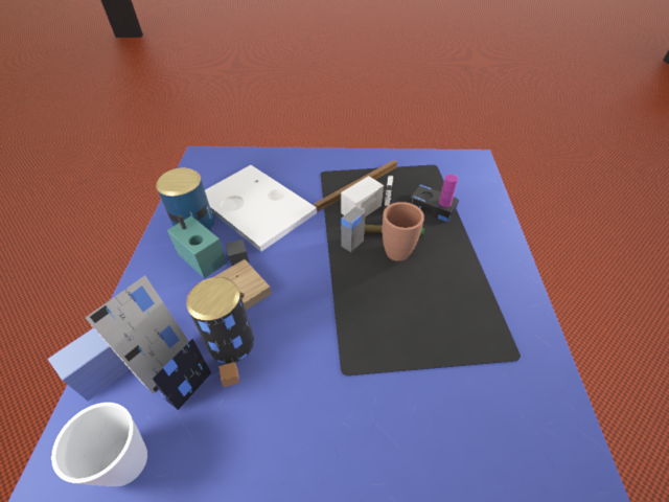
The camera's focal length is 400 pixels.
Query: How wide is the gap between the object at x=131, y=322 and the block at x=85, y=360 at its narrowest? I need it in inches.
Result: Approximately 0.9 in
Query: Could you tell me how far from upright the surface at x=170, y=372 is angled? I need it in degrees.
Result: Approximately 0°
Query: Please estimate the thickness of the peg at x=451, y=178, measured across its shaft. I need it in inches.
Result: Approximately 0.9 in
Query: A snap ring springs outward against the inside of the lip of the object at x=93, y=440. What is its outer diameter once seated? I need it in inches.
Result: Approximately 2.9 in
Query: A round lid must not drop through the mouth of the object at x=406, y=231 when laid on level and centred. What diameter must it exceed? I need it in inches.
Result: Approximately 2.2 in
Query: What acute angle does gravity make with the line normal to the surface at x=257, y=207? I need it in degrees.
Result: Approximately 0°
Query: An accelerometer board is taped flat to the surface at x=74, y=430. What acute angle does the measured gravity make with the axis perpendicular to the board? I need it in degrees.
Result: Approximately 82°
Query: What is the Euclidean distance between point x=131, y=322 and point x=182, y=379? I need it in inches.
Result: Approximately 3.8 in
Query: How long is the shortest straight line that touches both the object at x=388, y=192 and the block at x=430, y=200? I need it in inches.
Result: Approximately 1.5 in
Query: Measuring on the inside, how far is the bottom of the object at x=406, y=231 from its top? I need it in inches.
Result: Approximately 3.4 in
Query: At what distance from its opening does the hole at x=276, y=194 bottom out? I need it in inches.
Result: Approximately 0.4 in
